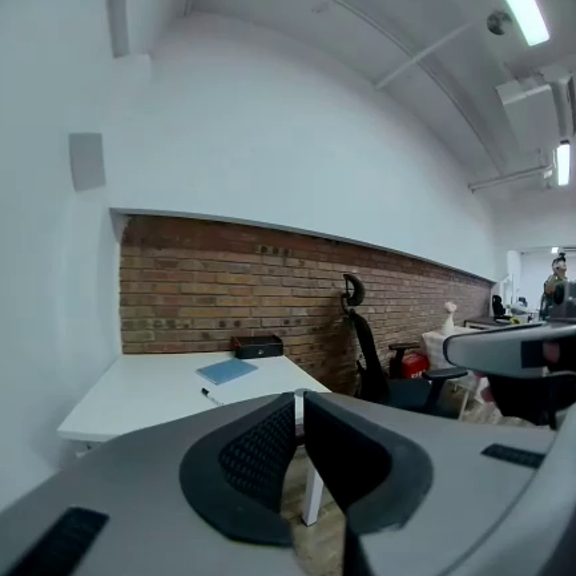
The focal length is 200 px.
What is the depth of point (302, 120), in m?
1.001
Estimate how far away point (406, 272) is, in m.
1.705
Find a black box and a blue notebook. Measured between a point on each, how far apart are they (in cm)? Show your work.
Black box: at (246, 347), depth ≈ 92.5 cm
Blue notebook: at (226, 371), depth ≈ 75.6 cm
Offset in the image plane ≈ 7.2 cm
Depth offset = 92.5 - 75.6 = 16.9 cm
Distance = √(offset in the image plane² + depth offset²) = √(7.2² + 16.9²) = 18.4 cm
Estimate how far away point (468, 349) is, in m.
0.119
